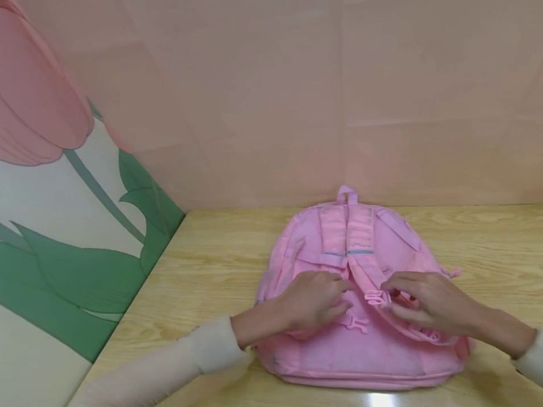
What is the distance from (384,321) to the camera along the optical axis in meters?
0.45

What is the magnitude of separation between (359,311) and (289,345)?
0.451 feet

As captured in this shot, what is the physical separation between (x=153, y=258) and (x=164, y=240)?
6.8cm

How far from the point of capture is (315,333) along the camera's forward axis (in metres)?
0.45

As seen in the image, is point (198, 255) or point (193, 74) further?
point (198, 255)

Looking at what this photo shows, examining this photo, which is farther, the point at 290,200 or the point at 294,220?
the point at 290,200

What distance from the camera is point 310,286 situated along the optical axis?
0.39m

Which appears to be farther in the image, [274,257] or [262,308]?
[274,257]

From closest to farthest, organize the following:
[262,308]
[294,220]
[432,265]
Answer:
1. [262,308]
2. [432,265]
3. [294,220]

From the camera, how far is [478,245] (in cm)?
56.5

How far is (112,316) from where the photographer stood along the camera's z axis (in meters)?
0.59

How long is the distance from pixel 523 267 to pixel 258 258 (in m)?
0.56

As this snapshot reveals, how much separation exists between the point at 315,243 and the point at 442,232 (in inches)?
12.16

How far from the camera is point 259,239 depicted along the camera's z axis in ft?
2.32

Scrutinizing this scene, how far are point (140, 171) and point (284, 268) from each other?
450 mm

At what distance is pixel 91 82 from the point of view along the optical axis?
539 millimetres

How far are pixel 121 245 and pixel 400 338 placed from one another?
1.78 meters

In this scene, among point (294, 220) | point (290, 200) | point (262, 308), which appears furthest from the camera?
point (290, 200)

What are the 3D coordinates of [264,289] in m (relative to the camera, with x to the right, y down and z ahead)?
(-0.013, 0.193, 0.545)

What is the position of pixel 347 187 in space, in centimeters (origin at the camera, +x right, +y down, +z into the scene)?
(19.0, -4.4, 65.9)

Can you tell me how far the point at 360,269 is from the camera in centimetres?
50.7

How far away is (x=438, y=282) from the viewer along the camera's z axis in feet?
1.19

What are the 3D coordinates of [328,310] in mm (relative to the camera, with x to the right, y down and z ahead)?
(83, 174, 389)
